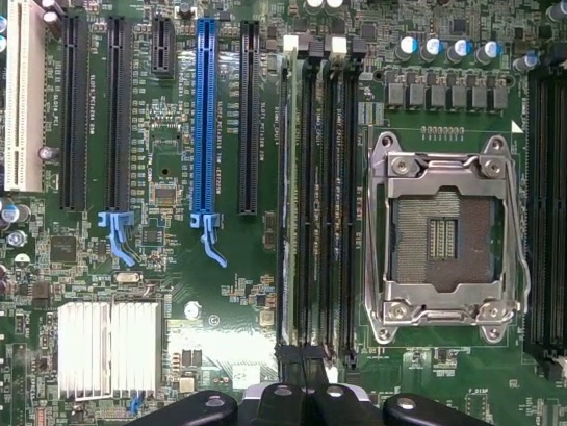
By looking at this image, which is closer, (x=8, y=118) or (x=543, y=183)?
(x=8, y=118)

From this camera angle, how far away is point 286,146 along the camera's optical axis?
0.200 m

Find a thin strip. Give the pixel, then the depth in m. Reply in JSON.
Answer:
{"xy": [285, 193], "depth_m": 0.201}

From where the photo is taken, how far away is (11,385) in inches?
7.69

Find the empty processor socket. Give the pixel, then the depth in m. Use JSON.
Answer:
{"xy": [446, 228], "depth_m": 0.205}

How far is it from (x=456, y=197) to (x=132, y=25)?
180mm

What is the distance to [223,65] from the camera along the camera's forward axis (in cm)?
19.9

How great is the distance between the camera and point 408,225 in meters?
0.203

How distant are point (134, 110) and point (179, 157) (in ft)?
0.103

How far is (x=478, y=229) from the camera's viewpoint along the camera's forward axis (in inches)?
8.08

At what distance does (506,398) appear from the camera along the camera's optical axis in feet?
0.688

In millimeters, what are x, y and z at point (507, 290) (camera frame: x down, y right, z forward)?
(39, 113, 206)

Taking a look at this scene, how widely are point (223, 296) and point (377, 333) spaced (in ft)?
0.257

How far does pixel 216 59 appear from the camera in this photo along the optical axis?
197 millimetres

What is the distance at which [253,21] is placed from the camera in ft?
0.623

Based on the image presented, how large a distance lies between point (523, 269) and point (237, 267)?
14.2 cm

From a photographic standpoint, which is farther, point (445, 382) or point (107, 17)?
point (445, 382)

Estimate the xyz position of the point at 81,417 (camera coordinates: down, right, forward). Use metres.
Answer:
(0.099, -0.098, 0.197)
